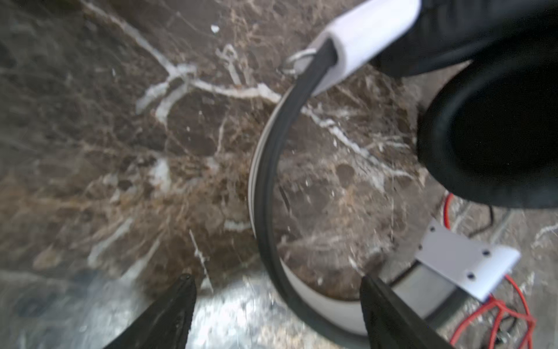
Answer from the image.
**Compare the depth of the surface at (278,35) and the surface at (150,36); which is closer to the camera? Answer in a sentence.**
Between the surface at (278,35) and the surface at (150,36), the lens is nearest to the surface at (150,36).

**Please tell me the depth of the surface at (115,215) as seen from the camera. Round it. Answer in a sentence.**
Looking through the camera, the surface at (115,215) is about 9 cm away.

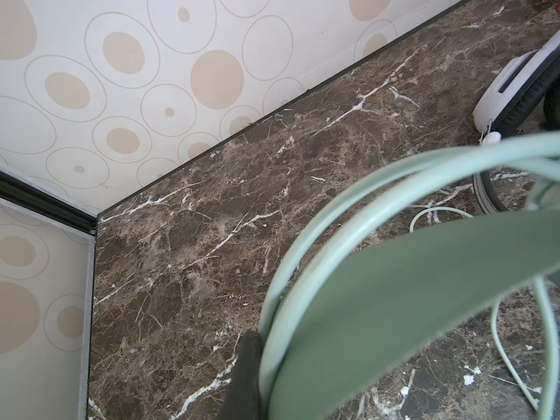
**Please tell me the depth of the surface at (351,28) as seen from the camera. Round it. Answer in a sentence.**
Looking through the camera, the surface at (351,28) is about 48 cm away.

